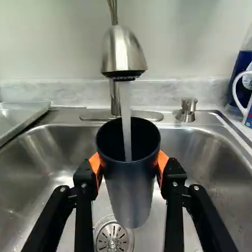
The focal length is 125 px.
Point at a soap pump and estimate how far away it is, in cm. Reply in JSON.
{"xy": [187, 109], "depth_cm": 33.8}
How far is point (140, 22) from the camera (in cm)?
33.7
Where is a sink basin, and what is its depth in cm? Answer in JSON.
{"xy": [60, 157], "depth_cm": 40.7}
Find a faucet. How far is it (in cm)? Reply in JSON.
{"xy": [123, 53], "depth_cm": 11.8}
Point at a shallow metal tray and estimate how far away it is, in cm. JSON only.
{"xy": [3, 126], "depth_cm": 36.2}
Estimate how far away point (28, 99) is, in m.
0.466
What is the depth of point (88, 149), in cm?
39.5
